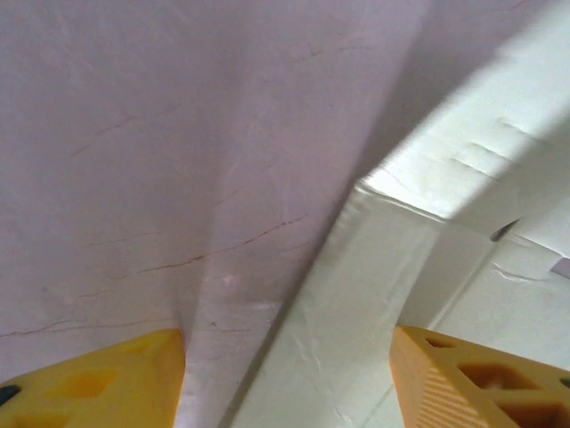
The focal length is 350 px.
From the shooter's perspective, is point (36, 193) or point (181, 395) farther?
point (181, 395)

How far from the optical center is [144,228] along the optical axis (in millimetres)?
82

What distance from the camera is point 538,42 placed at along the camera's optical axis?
69 mm

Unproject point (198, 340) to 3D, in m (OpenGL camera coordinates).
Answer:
(-0.022, -0.034, -0.094)

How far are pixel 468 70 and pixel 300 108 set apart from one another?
0.115 ft

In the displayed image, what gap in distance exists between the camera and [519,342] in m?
0.097

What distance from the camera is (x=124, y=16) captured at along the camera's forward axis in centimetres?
6.6

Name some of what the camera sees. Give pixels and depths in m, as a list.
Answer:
- paper box (375, 303): 0.091 m

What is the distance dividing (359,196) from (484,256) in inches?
1.43

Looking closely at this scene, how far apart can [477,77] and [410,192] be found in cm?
2.7

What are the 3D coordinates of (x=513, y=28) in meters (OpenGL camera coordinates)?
(0.045, 0.036, -0.068)

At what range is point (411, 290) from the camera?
0.294 feet

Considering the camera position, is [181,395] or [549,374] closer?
[549,374]

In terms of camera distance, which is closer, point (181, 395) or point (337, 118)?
point (337, 118)

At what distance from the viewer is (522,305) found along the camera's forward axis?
92 mm

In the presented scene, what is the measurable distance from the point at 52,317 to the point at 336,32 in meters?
0.097

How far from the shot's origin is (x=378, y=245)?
0.278 feet

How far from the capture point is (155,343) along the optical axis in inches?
3.19
